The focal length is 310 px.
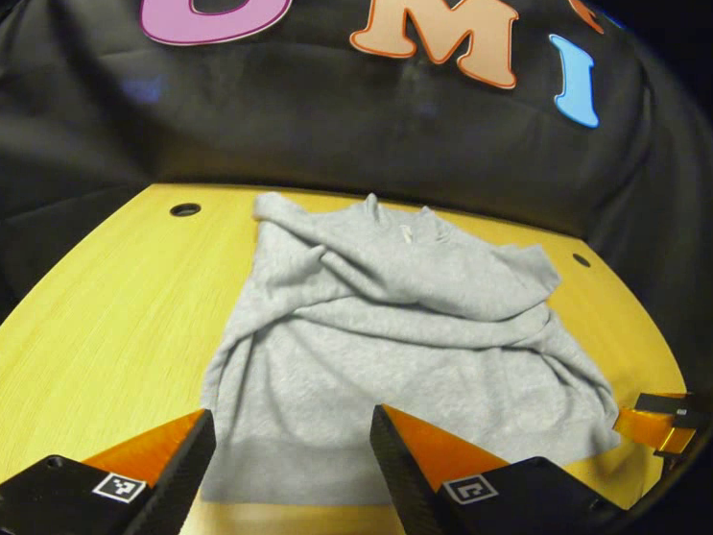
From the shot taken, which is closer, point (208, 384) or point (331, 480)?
point (331, 480)

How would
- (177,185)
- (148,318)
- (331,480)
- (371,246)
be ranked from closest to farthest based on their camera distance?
(331,480) < (148,318) < (371,246) < (177,185)

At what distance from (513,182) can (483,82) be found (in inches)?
9.54

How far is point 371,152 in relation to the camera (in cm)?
51.5

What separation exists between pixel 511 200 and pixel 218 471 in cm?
70.4

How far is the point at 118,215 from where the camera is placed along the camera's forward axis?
0.40 metres

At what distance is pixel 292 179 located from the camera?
1.751ft

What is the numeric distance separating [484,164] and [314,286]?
1.551ft

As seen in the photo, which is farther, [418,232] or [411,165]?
[411,165]

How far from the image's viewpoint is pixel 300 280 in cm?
27.8

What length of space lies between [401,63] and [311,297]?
469mm

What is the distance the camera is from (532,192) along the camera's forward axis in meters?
0.59

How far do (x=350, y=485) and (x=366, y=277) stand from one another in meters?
0.20

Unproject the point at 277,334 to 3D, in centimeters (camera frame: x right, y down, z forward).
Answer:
(-6.5, 6.4, 24.6)

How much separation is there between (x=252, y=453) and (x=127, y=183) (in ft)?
2.01

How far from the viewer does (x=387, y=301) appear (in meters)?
0.29

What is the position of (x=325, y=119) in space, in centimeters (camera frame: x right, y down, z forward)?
(-4.0, -28.7, 46.8)

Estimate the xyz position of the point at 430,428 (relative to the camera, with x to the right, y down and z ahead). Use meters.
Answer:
(0.037, 0.079, 0.117)

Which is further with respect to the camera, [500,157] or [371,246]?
[500,157]

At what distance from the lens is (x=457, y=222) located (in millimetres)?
574

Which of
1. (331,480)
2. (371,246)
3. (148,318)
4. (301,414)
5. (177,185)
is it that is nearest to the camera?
(331,480)

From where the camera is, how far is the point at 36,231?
374 millimetres

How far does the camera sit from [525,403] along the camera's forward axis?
21.5 centimetres
